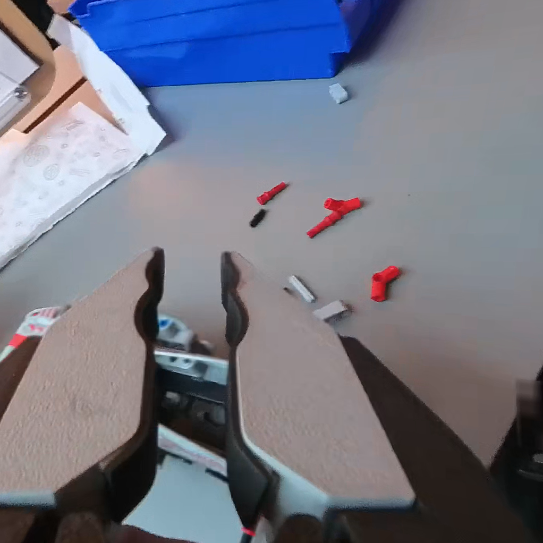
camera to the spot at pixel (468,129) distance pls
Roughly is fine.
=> 33 cm
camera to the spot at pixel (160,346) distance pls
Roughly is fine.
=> 20 cm
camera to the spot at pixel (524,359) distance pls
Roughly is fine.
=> 23 cm
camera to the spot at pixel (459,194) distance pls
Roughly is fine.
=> 30 cm
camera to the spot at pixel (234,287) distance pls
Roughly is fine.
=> 11 cm
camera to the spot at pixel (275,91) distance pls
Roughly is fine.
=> 43 cm
